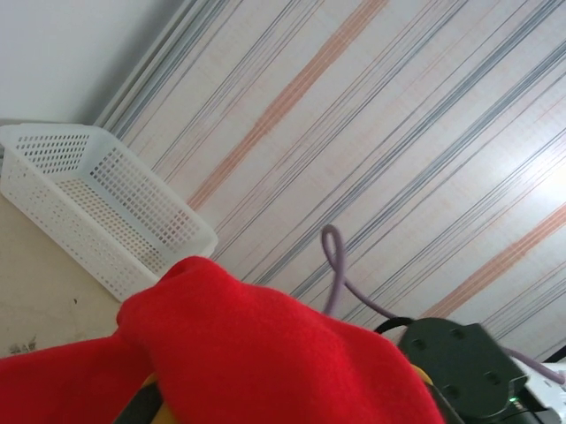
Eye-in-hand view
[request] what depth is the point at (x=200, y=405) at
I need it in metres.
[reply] Around 0.059 metres.
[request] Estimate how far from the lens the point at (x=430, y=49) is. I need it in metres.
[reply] Around 0.625 metres.
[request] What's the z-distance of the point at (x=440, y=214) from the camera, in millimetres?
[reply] Around 673 millimetres.
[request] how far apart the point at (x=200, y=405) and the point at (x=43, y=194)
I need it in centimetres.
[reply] Around 55.5 centimetres.
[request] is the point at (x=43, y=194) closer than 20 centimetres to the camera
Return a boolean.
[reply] False
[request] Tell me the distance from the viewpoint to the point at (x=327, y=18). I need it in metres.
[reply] Around 0.644 metres.
